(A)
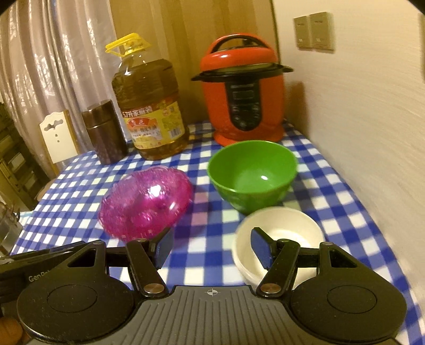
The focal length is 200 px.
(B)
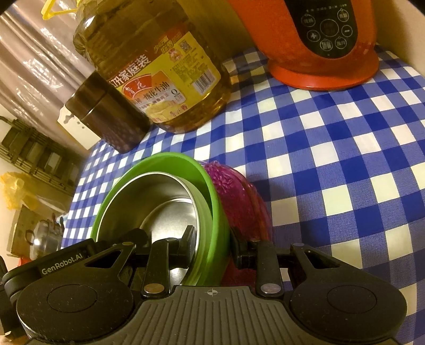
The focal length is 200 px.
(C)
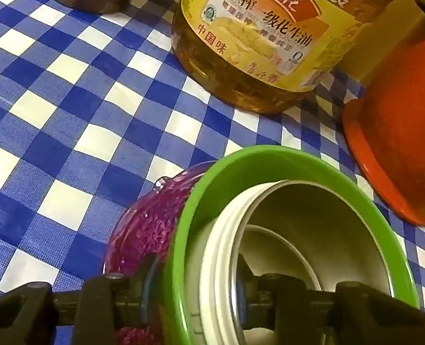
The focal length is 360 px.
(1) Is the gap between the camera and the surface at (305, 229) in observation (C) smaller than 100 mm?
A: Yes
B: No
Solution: B
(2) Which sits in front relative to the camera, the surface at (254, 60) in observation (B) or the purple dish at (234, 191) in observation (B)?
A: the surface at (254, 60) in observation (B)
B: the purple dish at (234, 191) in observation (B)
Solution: B
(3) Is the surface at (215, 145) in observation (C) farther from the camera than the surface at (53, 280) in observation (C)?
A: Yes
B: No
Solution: A
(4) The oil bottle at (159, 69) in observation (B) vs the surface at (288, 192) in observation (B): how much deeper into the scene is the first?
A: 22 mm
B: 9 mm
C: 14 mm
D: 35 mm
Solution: D
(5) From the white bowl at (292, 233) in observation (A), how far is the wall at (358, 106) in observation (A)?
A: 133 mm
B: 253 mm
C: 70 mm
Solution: B
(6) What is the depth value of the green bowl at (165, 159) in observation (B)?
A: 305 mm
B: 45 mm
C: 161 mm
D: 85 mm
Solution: C
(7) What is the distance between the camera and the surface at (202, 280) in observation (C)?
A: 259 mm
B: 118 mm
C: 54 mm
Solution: B
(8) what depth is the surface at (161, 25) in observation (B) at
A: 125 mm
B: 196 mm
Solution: B
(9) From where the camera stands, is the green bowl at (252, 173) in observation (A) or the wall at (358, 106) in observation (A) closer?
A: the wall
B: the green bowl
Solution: A
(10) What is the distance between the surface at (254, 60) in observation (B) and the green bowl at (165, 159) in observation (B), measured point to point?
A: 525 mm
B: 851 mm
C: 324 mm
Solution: C
